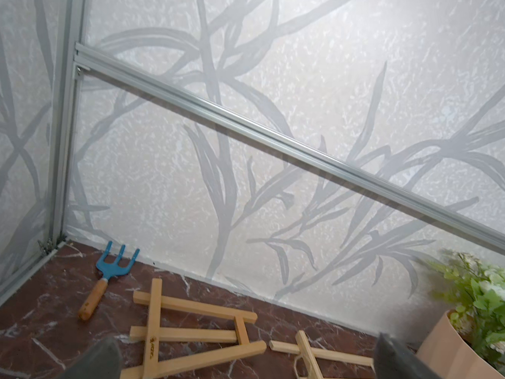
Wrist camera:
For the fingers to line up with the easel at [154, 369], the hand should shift 5.6 in to the left.
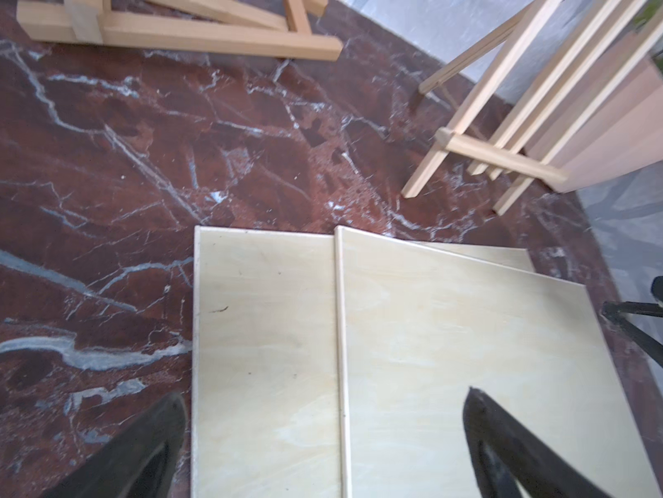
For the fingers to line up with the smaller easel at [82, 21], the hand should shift 6.5 in to the left.
